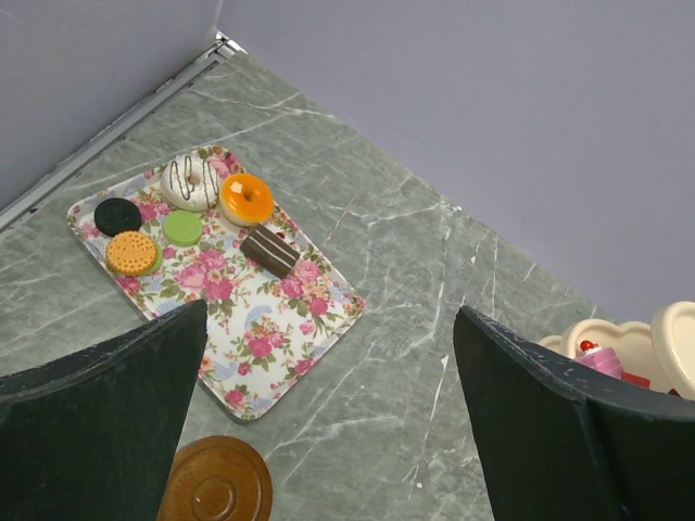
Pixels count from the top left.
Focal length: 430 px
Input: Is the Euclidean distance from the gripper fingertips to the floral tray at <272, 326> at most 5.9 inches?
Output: No
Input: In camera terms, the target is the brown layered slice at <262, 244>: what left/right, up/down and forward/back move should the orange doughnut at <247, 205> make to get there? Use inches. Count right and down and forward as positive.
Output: (0.8, 1.9, -0.5)
